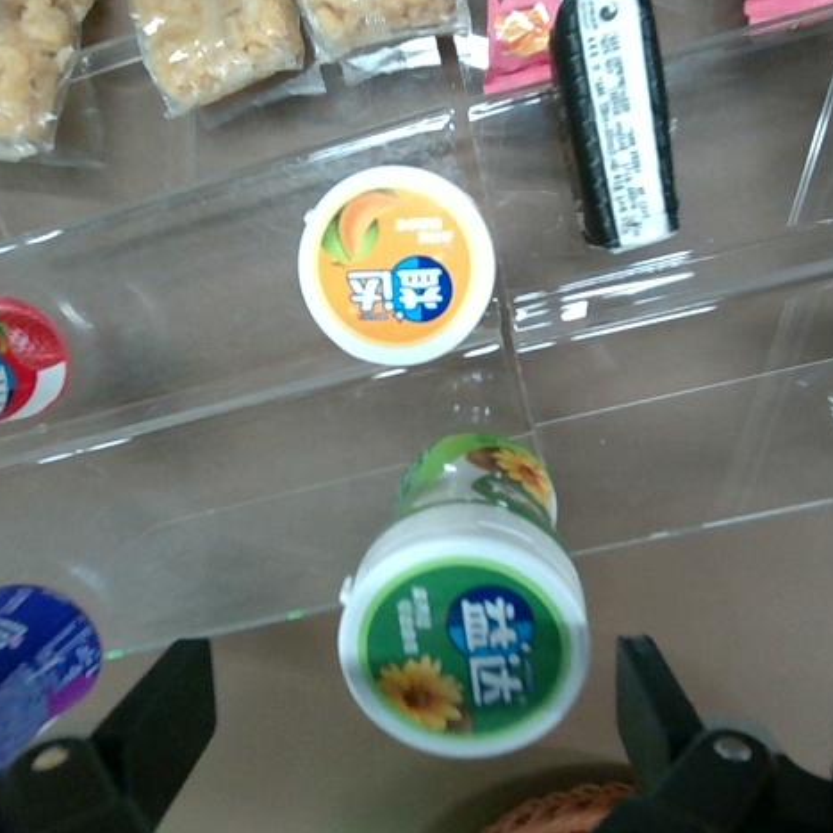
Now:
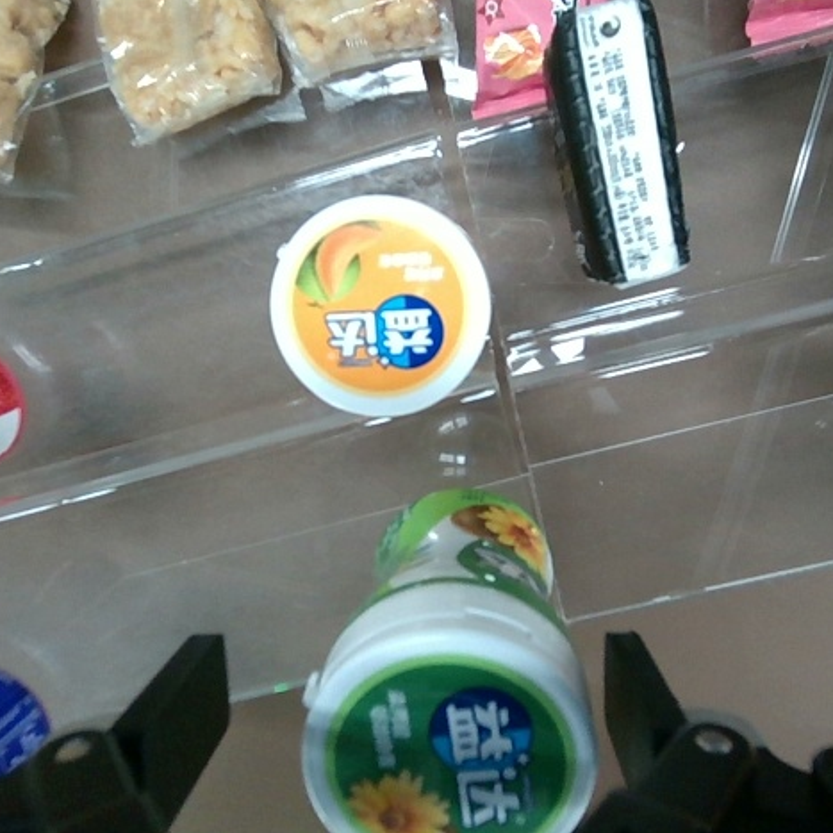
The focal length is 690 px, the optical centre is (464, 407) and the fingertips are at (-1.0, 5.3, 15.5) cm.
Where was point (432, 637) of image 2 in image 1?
[450, 543]
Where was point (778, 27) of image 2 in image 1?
[776, 6]
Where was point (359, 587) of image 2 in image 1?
[378, 525]
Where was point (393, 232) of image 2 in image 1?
[408, 199]
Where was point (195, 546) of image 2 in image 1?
[228, 485]
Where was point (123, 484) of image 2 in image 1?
[160, 428]
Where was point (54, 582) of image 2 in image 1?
[101, 516]
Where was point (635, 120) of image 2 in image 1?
[630, 98]
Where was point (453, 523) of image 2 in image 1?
[468, 460]
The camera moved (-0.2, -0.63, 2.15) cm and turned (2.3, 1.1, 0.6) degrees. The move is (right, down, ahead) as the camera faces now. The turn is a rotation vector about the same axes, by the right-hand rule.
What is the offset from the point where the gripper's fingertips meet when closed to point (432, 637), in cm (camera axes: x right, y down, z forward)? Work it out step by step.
Match in image 1: (450, 543)
Lens distortion: small
Corrected for the turn = (450, 543) rotated by (-2.3, -1.1, -0.6) degrees = (438, 572)
Parallax in y = 572 − 637 = -65 px
Pixels from centre = 572 − 407 = 165 px
Depth = (focal length × move down − pixels from centre × move ahead) / parallax = (690 × (-0.63) − 165 × 2.15) / (-65) = (-434.7 − 354.75) / (-65) = -789.45 / (-65) = 12.1 cm
Right of the camera = (x − centre x) × depth / focal length = (432 − 464) × 12.1 / 690 = -0.6 cm
Down from the camera = (y − centre y) × depth / focal length = (637 − 407) × 12.1 / 690 = 4.0 cm
From the fingertips = (right, down, depth) − fingertips = (-0.6, 4.0, 12.1) − (-1.0, 5.3, 15.5) = (0.4, -1.3, -3.4) cm
Is that point where the fingertips would close? maybe
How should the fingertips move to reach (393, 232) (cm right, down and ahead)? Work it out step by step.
Match in image 1: (408, 199)
Lens distortion: small
Corrected for the turn = (408, 199) rotated by (-2.3, -1.1, -0.6) degrees = (393, 229)
Parallax in y = 229 − 232 = -3 px, too small to triangulate
Estimated depth ≈ 16.5 cm
Right of the camera = (x − centre x) × depth / focal length = (393 − 464) × 16.5 / 690 = -1.7 cm
Down from the camera = (y − centre y) × depth / focal length = (232 − 407) × 16.5 / 690 = -4.2 cm
From the fingertips = (right, down, depth) − fingertips = (-1.7, -4.2, 16.5) − (-1.0, 5.3, 15.5) = (-0.7, -9.5, 1.0) cm
Is that point where the fingertips would close? no
